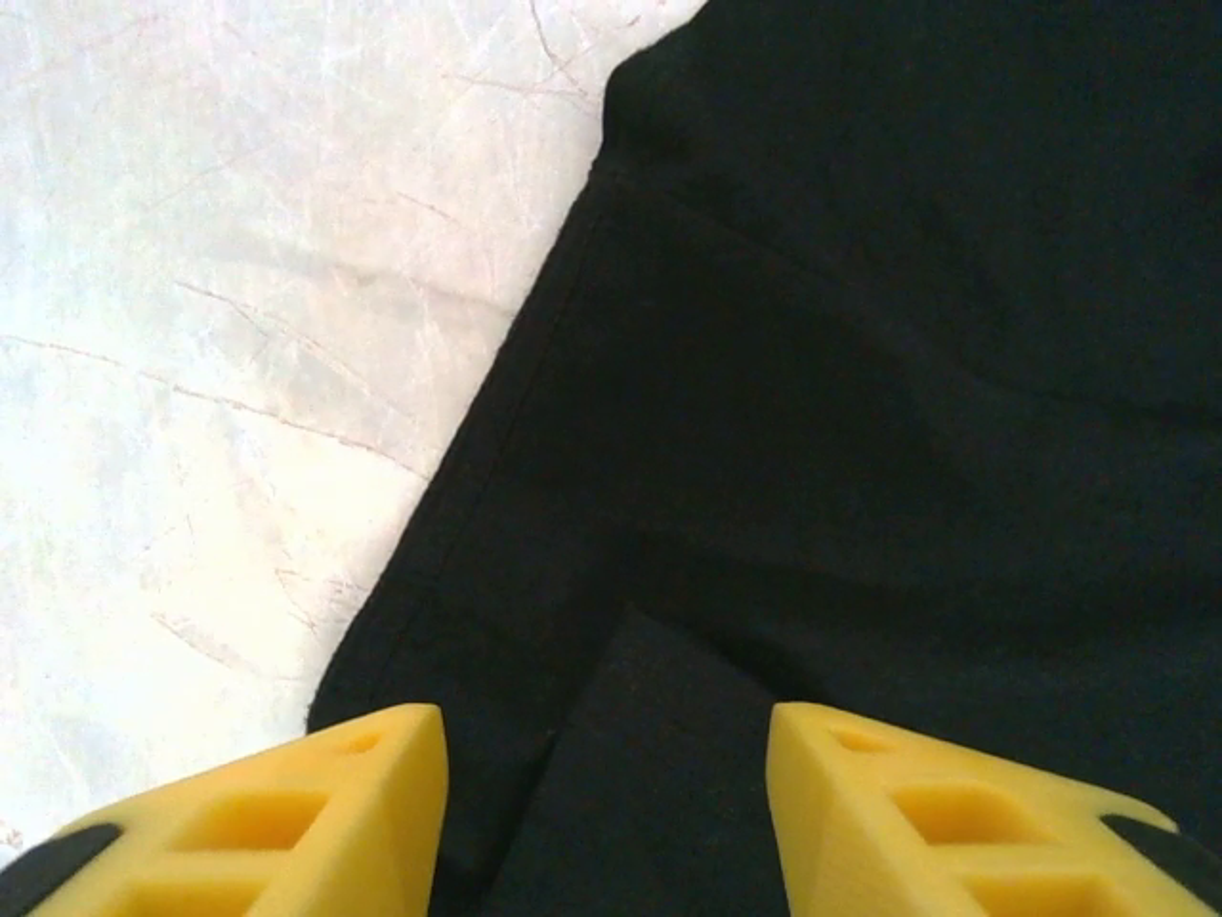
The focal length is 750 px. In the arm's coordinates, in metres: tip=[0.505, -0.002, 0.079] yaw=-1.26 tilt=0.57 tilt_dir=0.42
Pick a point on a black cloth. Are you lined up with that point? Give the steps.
Black cloth: at (842, 421)
Spot straight below the gripper: (623, 673)
Error right in the image ≈ 0.043 m
Error up in the image ≈ 0.048 m
Image right, in the arm's axes = (cos(yaw), sin(yaw)) = (cos(-1.26), sin(-1.26)) = (0.306, -0.952)
Image up, in the arm's axes = (-sin(yaw), cos(yaw)) = (0.952, 0.306)
Move = error right × image right + error up × image up = 0.043 × (0.306, -0.952) + 0.048 × (0.952, 0.306) = (0.059, -0.026) m
New position = tip + move = (0.505, -0.002) + (0.059, -0.026) = (0.564, -0.028) m
Length of the move = √(0.059² + (-0.026)²) = 0.064 m
Lined up (within 0.02 m)? 0.064 ≥ 0.02, so no
